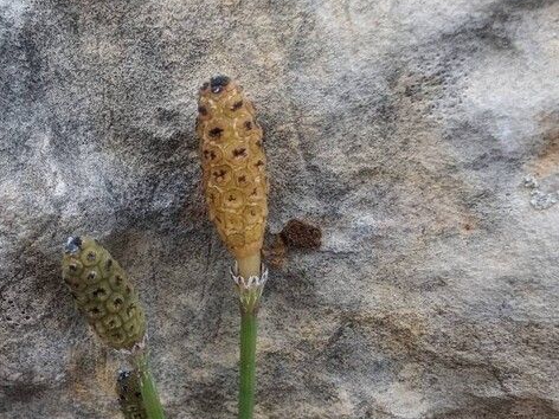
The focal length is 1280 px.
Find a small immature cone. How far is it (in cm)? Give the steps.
Pixel: (232, 169)
Edges: (218, 77), (249, 274)
Size in the image = sqrt((249 - 218)^2 + (274 - 77)^2) = 199 px
Physical size ≈ 2.0 cm
Distance from the camera = focal length * physical size / size in the image = 1280 * 2.0 / 199 = 12.9 cm
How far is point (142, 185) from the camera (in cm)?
15.2
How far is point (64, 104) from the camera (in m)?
0.148
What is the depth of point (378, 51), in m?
0.142
